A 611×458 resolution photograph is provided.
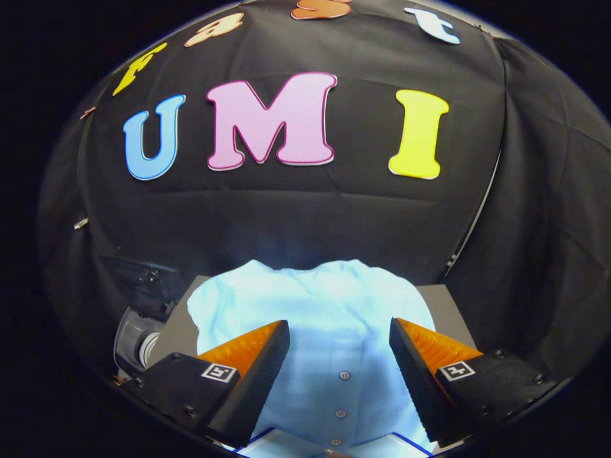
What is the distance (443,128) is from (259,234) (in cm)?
66.7

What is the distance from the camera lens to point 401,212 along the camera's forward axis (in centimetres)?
57.8

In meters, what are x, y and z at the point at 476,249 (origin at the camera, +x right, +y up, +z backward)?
(0.602, -0.077, -0.556)

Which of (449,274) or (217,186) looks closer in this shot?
(217,186)

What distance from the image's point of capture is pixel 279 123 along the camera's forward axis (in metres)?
0.483

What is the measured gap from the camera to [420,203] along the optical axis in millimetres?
556

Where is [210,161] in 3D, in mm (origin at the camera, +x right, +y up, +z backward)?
(-290, 228, -545)

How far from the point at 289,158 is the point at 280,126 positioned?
0.103 meters

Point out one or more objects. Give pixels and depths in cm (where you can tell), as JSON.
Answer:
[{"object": "black cloth wall", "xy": [312, 217], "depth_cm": 61.4}, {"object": "pale strip", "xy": [473, 223], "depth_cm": 56.3}, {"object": "pale blue shirt", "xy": [312, 305]}]

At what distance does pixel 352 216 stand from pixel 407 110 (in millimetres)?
391

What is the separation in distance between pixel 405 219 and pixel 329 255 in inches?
10.98

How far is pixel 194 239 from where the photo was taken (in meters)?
0.686

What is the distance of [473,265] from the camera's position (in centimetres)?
56.5

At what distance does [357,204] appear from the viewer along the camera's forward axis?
581mm

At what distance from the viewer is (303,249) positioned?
0.671 meters

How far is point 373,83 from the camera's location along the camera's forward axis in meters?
0.393

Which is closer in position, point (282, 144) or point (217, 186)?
point (282, 144)

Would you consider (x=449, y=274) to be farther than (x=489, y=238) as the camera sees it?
Yes
